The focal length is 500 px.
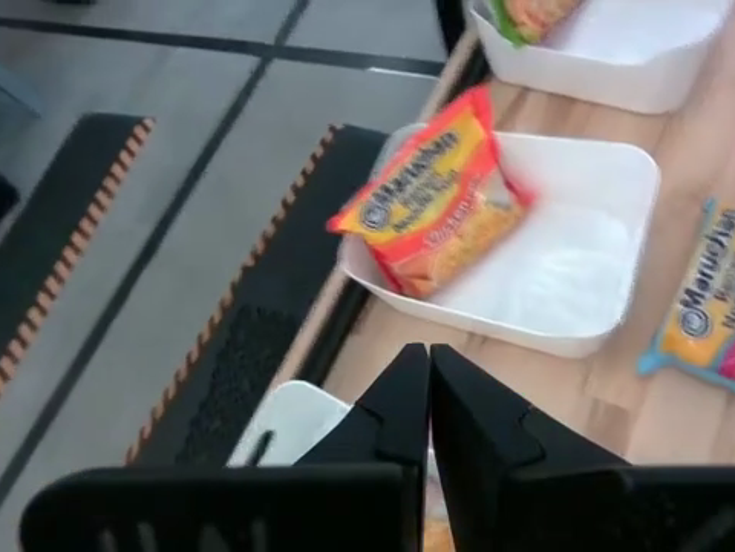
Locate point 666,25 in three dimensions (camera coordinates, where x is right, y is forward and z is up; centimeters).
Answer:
(26.6, 43.2, 22.3)

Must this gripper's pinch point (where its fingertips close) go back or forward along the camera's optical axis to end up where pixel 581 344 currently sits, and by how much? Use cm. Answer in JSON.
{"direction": "forward", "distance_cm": 20.2}

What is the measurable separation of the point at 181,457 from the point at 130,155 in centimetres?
160.8

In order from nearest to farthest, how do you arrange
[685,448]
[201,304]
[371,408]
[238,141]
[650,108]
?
[371,408], [685,448], [650,108], [201,304], [238,141]

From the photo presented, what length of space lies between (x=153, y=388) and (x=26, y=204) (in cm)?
120.7

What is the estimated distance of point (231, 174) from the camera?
5.738 feet

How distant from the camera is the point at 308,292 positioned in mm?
784

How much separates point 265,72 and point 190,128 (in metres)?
0.36

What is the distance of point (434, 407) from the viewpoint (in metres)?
0.09

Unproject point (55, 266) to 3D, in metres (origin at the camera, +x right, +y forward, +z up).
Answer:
(-1.179, 1.893, 0.037)

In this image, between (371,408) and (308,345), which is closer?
(371,408)

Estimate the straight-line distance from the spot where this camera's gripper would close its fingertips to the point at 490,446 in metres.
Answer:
0.05

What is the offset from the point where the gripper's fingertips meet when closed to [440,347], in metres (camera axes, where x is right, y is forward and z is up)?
(0.003, -0.003, 0.005)

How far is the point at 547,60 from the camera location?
1.364 ft

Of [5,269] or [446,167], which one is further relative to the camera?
[5,269]

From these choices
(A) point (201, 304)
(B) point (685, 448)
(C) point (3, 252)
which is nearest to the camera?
(B) point (685, 448)

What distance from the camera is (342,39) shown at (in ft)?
6.07

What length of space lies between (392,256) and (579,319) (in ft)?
0.48

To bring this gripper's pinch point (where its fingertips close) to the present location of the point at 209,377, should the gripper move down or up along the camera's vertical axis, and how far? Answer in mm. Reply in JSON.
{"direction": "down", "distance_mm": 141}

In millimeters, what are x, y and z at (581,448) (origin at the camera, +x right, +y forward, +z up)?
(27, 62, -22)

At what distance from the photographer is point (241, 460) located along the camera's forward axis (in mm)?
352

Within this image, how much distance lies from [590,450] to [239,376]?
75.0 cm

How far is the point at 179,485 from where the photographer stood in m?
0.04

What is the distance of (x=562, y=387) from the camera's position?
1.145 ft

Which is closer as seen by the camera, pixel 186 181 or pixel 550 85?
pixel 550 85

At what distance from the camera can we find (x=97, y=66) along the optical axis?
236.0cm

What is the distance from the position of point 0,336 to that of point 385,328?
198.8 centimetres
